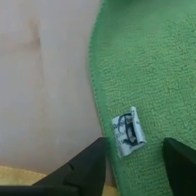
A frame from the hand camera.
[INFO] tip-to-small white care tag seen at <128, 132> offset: 0.3cm to the left, 0.6cm up and 0.2cm forward
